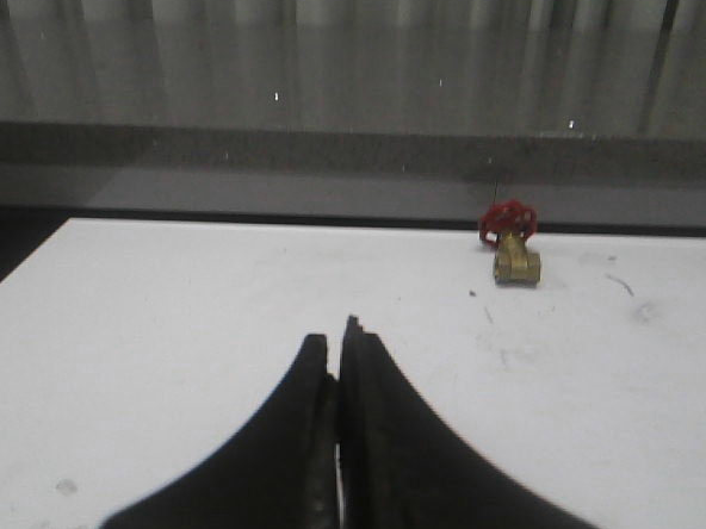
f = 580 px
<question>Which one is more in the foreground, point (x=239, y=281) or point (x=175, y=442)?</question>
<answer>point (x=175, y=442)</answer>
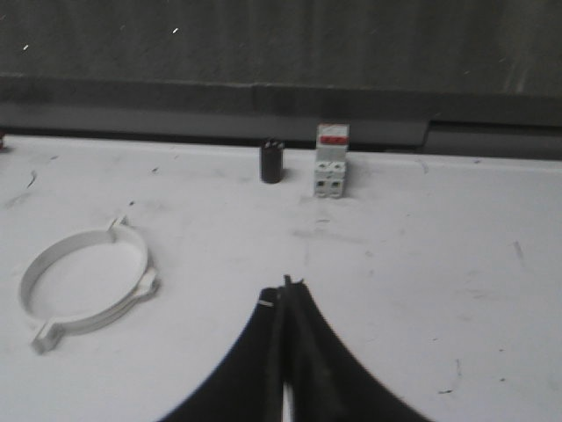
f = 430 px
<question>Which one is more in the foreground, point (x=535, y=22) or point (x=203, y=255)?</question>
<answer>point (x=203, y=255)</answer>
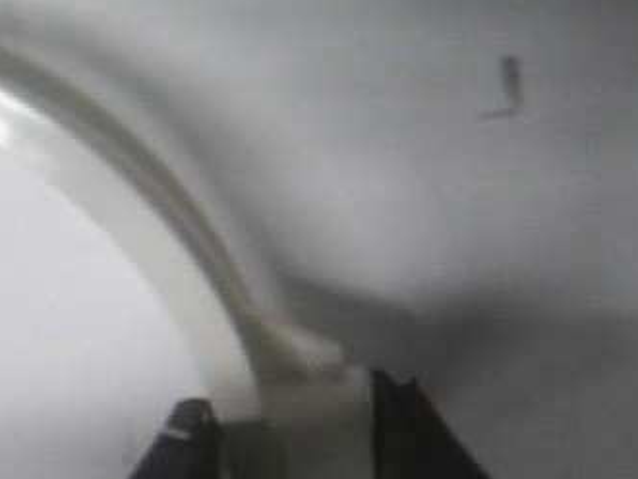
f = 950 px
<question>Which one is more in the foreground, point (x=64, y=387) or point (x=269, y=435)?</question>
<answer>point (x=269, y=435)</answer>
